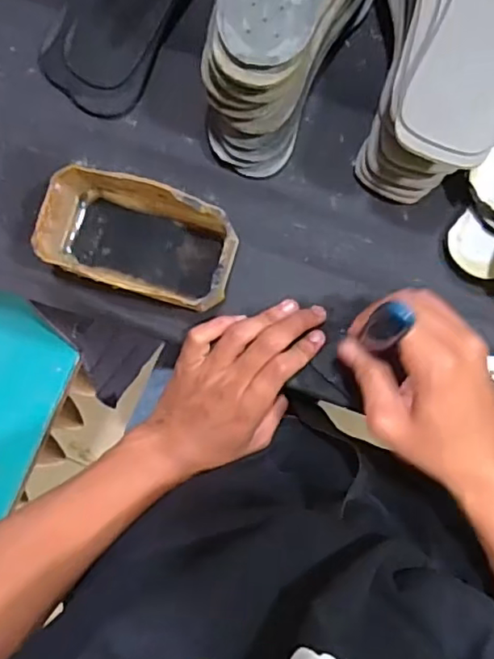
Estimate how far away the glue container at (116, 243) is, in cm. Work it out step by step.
Opposite edges: (40, 204), (234, 262)
True size ≈ 14.6 cm
Size in pixels = sqrt((234 - 40)^2 + (262 - 204)^2) = 202 px
Focal length ≈ 590 px
Depth = focal length * true size / size in pixels = 590 * 14.6 / 202 = 42.6 cm
